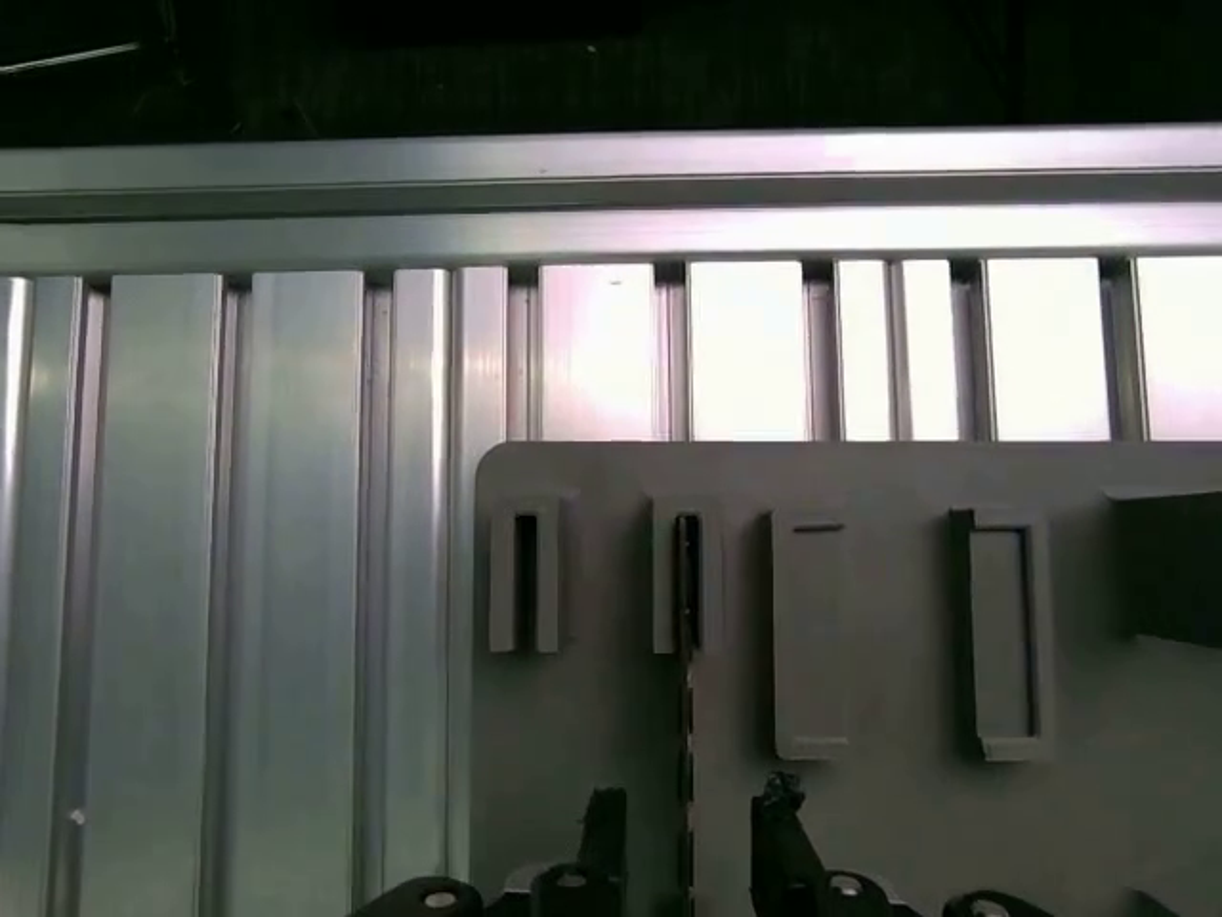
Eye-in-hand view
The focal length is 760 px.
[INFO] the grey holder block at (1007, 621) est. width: 0.018 m
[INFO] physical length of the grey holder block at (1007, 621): 0.058 m
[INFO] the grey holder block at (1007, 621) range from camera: 0.178 m
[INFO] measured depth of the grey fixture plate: 0.187 m
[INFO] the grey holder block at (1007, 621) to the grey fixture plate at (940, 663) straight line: 0.019 m
